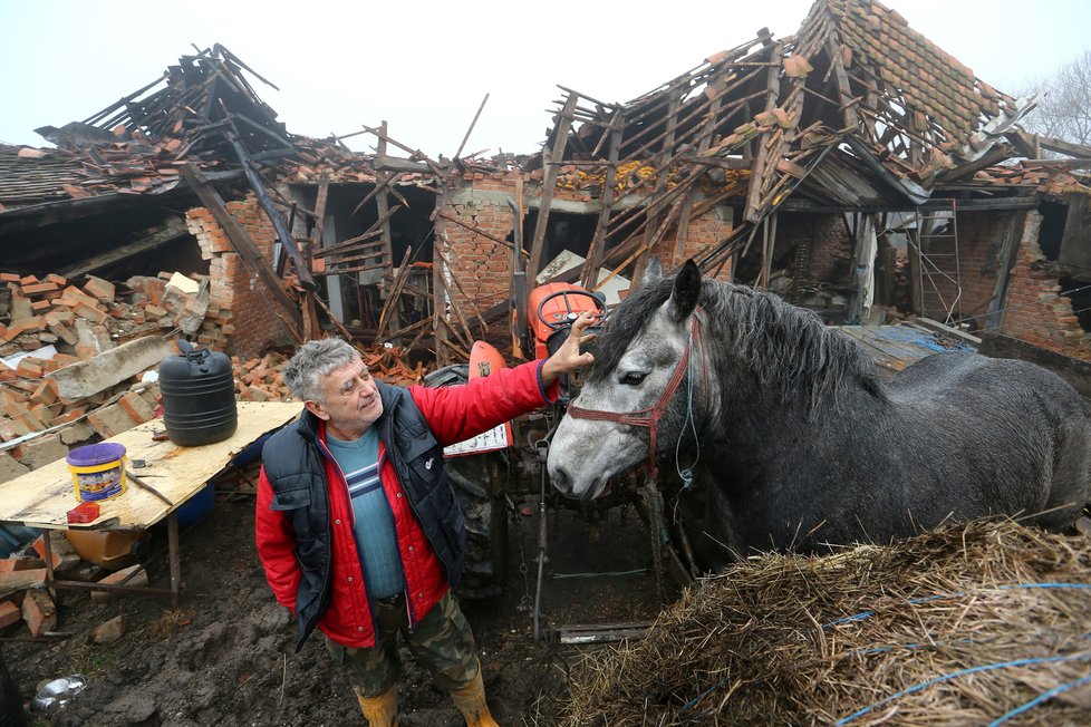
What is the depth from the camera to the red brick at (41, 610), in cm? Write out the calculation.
Edge pixels: (38, 589), (38, 637)
Physical size parallel to the image plane ≈ 33.5 cm
Apparent size = 637 - 589 = 48 px
Focal length ≈ 480 px
Distance from the camera = focal length × physical size / apparent size = 480 × 33.5 / 48 = 335.0 cm
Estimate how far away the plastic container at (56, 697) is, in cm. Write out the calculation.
Edge pixels: (32, 706), (84, 679)
Physical size parallel to the image plane ≈ 34.9 cm
Apparent size = √((84 - 32)² + (706 - 679)²) = 59 px
Distance from the camera = focal length × physical size / apparent size = 480 × 34.9 / 59 = 283.9 cm
